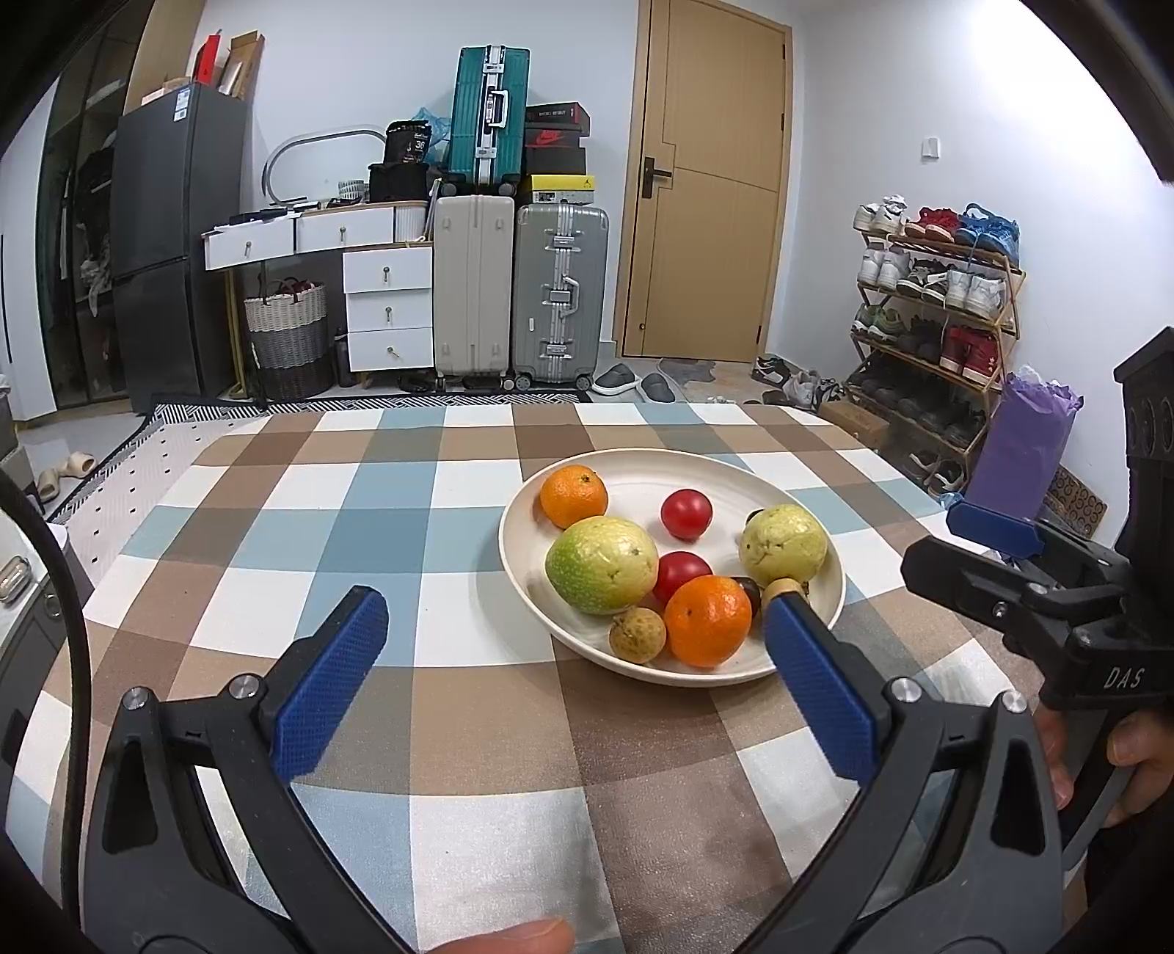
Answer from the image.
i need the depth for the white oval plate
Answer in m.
0.322 m
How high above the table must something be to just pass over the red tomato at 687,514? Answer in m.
0.032 m
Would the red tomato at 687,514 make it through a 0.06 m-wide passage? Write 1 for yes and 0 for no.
1
